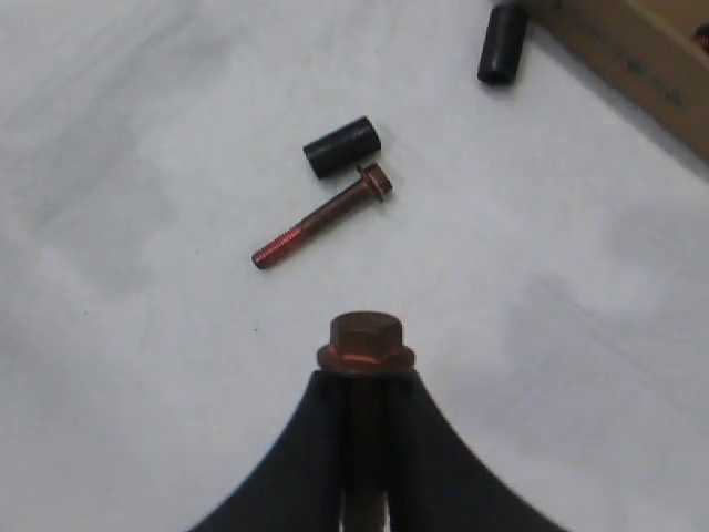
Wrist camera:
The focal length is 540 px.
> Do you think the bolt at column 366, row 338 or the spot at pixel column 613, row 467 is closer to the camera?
It looks like the bolt at column 366, row 338 is nearer.
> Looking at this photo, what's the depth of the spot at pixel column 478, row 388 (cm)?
It's about 25.1 cm away.
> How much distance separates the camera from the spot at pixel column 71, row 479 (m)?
I'd estimate 0.254 m.
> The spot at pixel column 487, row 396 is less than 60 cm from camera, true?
Yep.
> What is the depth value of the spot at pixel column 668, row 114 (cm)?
Close to 24.2 cm.
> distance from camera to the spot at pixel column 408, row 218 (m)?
Estimated at 0.263 m.
